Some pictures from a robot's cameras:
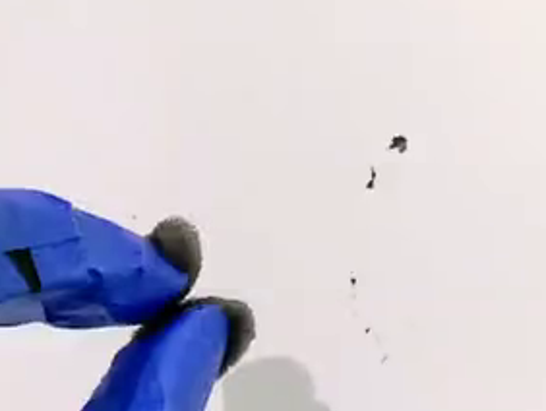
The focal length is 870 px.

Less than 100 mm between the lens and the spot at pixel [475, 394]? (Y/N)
N
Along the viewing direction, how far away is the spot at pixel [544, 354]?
around 138 mm
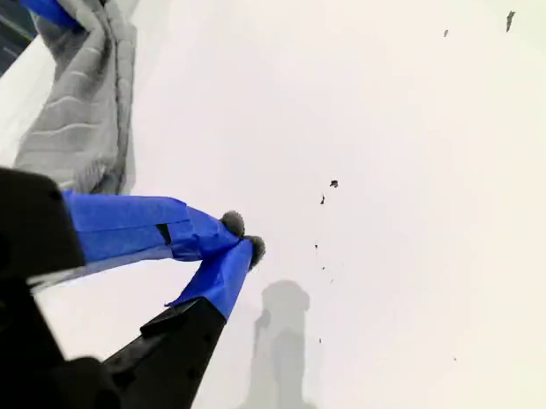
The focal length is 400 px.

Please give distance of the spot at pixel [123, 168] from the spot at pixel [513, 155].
around 222 mm
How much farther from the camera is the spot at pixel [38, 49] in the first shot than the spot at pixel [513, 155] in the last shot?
99 mm
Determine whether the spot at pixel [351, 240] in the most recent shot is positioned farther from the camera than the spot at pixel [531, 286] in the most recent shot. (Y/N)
Y
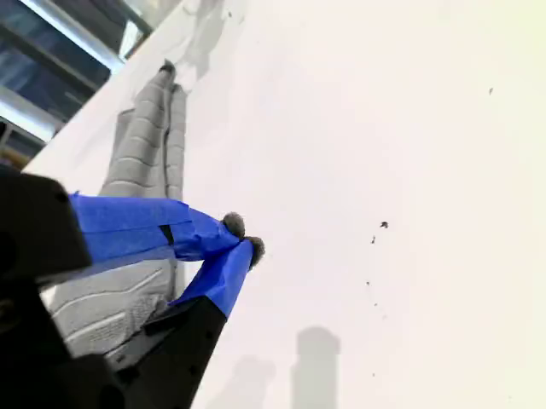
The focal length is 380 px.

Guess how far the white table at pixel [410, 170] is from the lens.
around 186 mm
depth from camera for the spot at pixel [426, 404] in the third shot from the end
around 145 mm
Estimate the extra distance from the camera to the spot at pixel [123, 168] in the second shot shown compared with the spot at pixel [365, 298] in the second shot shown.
around 122 mm
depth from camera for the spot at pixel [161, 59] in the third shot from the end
around 210 mm
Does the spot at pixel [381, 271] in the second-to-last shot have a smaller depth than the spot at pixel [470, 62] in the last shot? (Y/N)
Y
